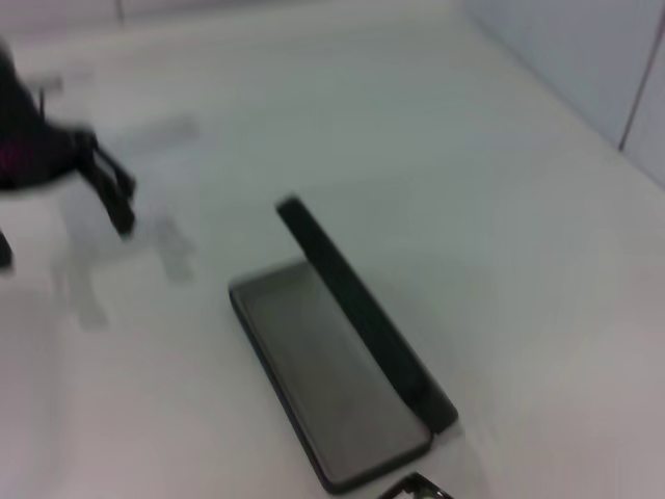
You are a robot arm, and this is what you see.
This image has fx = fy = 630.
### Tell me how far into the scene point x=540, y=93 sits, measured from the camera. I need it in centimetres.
roughly 61.9 cm

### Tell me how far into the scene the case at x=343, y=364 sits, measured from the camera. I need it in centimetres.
roughly 39.3 cm

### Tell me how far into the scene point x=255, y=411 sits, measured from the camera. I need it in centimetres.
roughly 38.0 cm

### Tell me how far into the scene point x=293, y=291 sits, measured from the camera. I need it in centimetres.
roughly 43.1 cm

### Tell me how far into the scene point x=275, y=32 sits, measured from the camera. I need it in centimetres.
roughly 70.7 cm

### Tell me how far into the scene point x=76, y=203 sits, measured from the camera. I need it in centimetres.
roughly 49.7 cm

